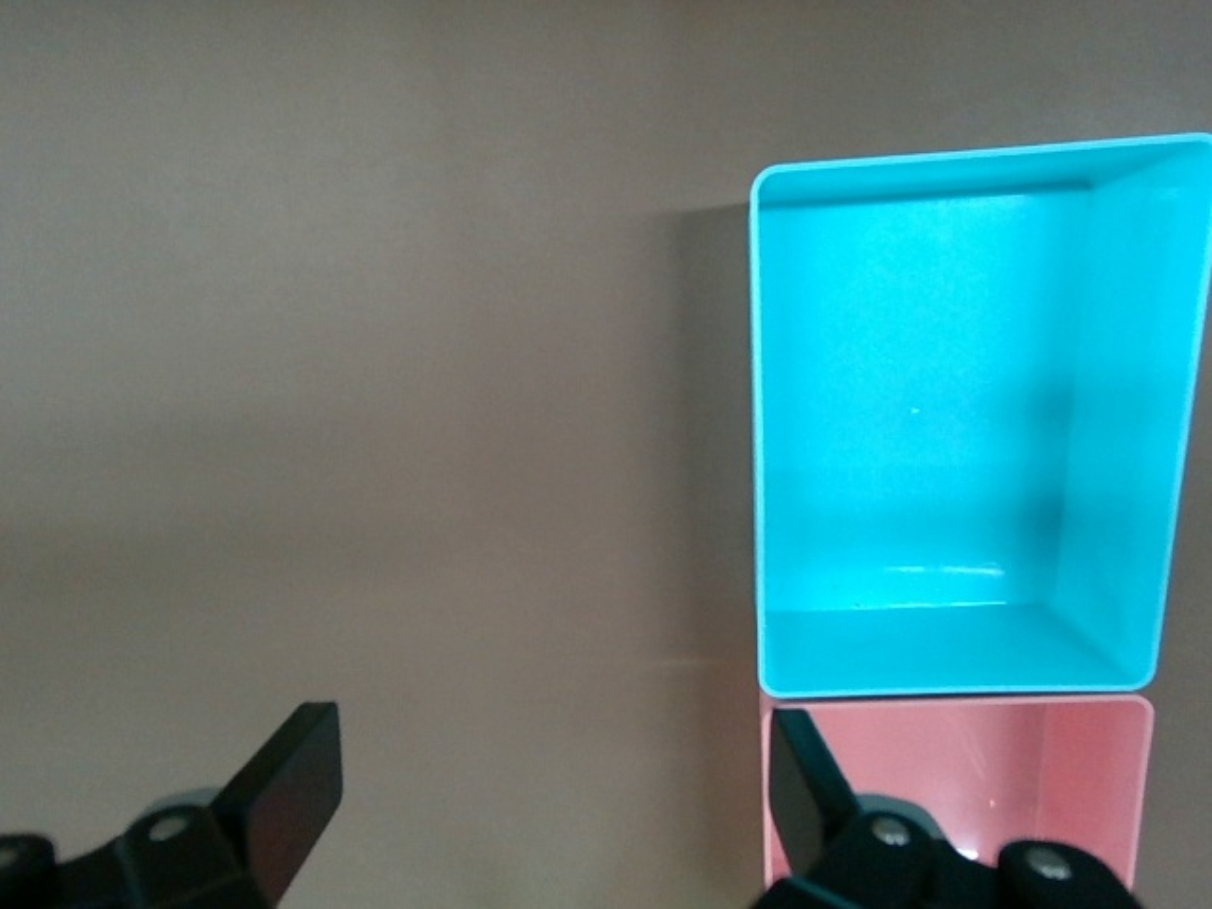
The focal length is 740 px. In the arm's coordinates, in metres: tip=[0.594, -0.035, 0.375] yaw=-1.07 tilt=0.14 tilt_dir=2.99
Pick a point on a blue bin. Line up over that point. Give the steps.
Blue bin: pixel (978, 320)
Going straight down, the gripper lands at: (634, 423)
Error right in the picture ≈ 0.233 m
Error up in the picture ≈ 0.071 m
Picture right, in the arm's axes = (cos(yaw), sin(yaw)) = (cos(-1.07), sin(-1.07)) = (0.480, -0.877)
Picture up, in the arm's axes = (-sin(yaw), cos(yaw)) = (0.877, 0.480)
Move = error right × picture right + error up × picture up = 0.233 × (0.480, -0.877) + 0.071 × (0.877, 0.480) = (0.174, -0.170) m
Goal = tip + move = (0.594, -0.035) + (0.174, -0.170) = (0.768, -0.205) m
Length of the move = √(0.174² + (-0.170)²) = 0.243 m
Already lined up (within 0.02 m)? 0.243 ≥ 0.02, so no
